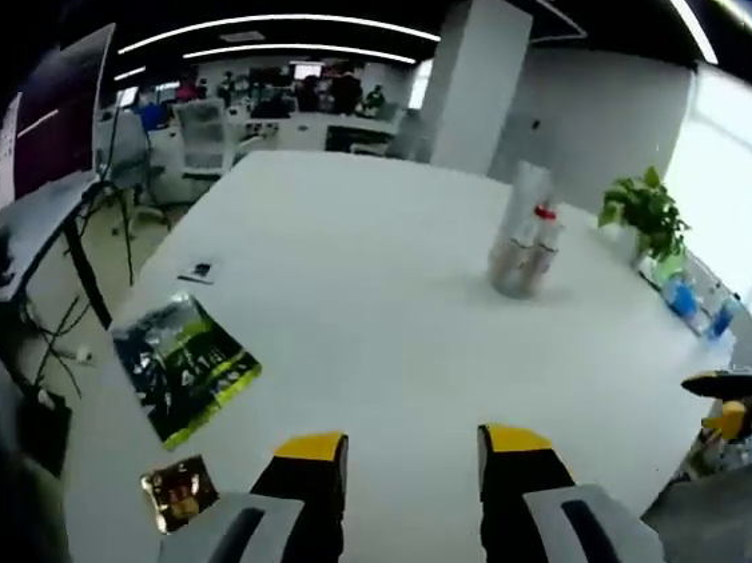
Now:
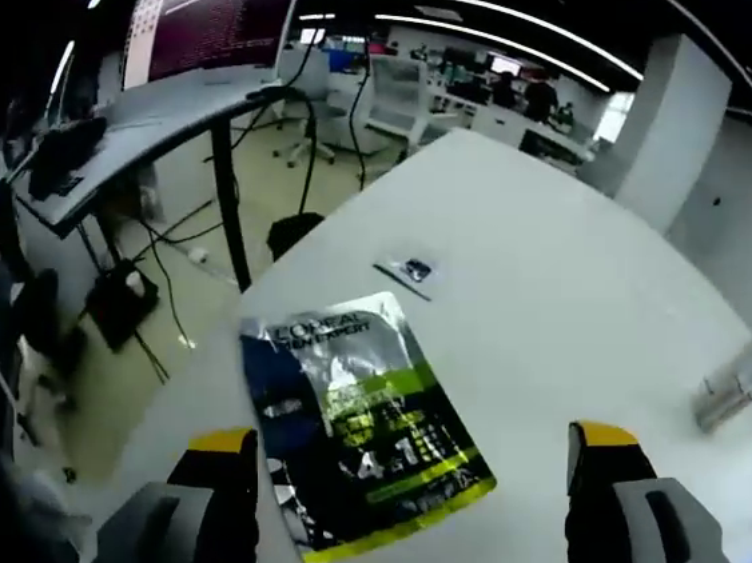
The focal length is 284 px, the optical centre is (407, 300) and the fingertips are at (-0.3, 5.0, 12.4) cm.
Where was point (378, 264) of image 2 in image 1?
[180, 275]
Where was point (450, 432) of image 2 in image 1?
[244, 365]
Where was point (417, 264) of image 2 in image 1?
[202, 265]
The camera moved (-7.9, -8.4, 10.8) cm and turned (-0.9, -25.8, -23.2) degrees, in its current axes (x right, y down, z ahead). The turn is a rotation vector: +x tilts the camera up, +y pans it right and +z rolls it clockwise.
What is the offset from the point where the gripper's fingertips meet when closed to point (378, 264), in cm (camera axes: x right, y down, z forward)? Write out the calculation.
Match in image 1: (180, 275)
Lens distortion: too large to triangulate
Depth by eye ≈ 24.6 cm
Right of the camera = (x − centre x) × depth ÷ focal length = (378 − 407) × 24.6 ÷ 284 = -2.5 cm
Down from the camera = (y − centre y) × depth ÷ focal length = (264 − 300) × 24.6 ÷ 284 = -3.1 cm
Offset = (right, down, depth) − fingertips = (-2.5, -3.1, 24.6) − (-0.3, 5.0, 12.4) = (-2.2, -8.1, 12.2) cm
If I closed now, would that point be between the fingertips? no
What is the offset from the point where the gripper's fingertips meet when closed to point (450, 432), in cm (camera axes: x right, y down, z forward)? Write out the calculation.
Match in image 1: (244, 365)
Lens distortion: too large to triangulate
Depth by eye ≈ 15.6 cm
Right of the camera ≈ 2.6 cm
Down from the camera ≈ 8.0 cm
Offset = (right, down, depth) − fingertips = (2.6, 8.0, 15.6) − (-0.3, 5.0, 12.4) = (2.9, 3.0, 3.2) cm
If I closed now, would that point be between the fingertips? no
